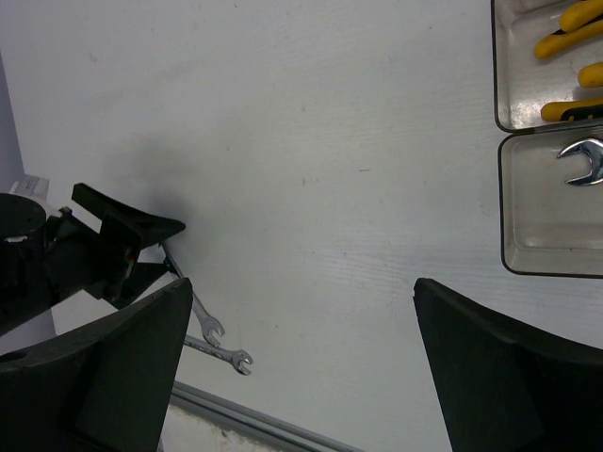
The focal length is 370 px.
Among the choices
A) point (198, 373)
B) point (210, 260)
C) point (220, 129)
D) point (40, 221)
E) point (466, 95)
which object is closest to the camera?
point (466, 95)

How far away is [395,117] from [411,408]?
0.811ft

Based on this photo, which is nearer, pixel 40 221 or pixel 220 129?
pixel 40 221

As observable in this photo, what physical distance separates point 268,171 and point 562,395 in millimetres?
325

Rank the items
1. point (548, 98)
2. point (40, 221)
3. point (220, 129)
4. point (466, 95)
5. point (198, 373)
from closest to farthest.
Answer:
1. point (548, 98)
2. point (466, 95)
3. point (40, 221)
4. point (220, 129)
5. point (198, 373)

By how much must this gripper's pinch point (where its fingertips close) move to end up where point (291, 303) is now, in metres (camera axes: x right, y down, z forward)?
(-0.013, 0.053, 0.229)

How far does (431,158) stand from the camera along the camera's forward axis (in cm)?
27.8

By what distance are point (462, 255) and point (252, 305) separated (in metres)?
0.230

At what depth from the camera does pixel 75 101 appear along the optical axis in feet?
1.796

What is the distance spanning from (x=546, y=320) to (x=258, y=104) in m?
0.301

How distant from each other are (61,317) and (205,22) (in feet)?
2.061

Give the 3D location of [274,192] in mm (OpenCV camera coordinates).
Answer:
(-31, -35, 366)

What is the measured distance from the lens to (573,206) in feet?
0.767

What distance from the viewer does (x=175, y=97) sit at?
0.424 metres

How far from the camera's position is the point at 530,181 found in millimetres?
244

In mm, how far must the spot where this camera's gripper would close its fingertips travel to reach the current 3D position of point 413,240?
172

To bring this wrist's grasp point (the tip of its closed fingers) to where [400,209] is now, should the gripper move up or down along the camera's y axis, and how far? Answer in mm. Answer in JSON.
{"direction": "up", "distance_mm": 39}

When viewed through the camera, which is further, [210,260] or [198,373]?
[198,373]

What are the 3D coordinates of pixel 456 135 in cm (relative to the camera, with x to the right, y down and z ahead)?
(10.9, -6.7, 26.6)

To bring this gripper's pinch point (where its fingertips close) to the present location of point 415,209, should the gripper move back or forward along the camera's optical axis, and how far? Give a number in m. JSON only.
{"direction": "forward", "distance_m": 0.143}

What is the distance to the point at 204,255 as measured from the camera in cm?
43.9

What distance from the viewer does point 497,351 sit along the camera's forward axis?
8.4 centimetres

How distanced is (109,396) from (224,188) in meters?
0.330

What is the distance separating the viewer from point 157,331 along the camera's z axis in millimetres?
115

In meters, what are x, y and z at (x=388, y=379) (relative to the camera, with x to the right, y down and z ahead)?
(0.074, 0.135, 0.329)

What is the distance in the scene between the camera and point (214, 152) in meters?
0.404

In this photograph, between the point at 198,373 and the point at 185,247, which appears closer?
the point at 185,247
